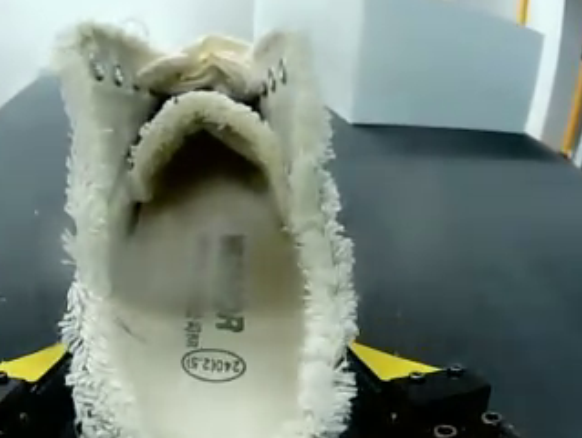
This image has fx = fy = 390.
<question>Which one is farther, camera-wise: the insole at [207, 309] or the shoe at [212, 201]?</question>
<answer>The shoe</answer>
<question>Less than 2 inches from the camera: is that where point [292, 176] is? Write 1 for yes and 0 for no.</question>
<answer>0</answer>
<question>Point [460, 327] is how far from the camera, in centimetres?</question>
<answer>15.3 centimetres</answer>
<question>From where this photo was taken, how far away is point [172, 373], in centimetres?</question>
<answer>9.4 centimetres</answer>
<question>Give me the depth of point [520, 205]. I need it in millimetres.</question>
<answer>263 millimetres</answer>
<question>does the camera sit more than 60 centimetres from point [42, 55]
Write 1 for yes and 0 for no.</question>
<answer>1</answer>
